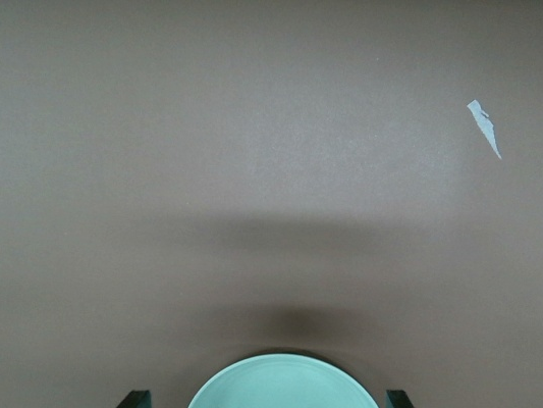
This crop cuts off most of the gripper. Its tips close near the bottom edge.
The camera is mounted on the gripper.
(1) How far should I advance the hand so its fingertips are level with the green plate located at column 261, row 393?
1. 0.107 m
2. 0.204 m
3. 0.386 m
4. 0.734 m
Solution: 2
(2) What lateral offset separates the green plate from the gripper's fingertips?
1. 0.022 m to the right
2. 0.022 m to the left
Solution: 2
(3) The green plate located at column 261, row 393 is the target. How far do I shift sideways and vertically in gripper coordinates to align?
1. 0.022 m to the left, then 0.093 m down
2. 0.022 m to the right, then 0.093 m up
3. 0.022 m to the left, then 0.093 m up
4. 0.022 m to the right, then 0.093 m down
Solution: 1
